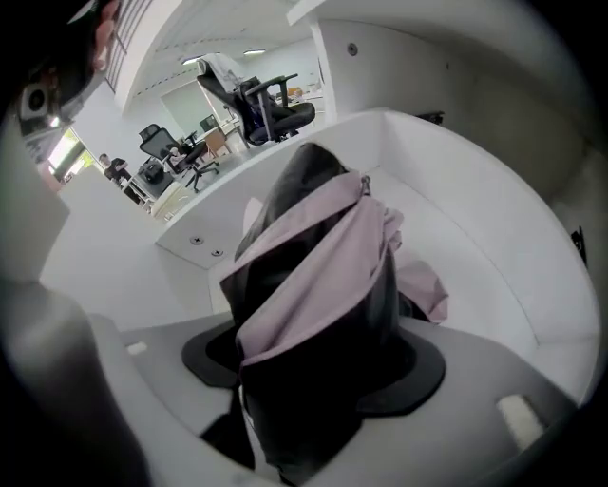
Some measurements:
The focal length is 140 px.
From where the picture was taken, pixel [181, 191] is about 83.5 centimetres away.
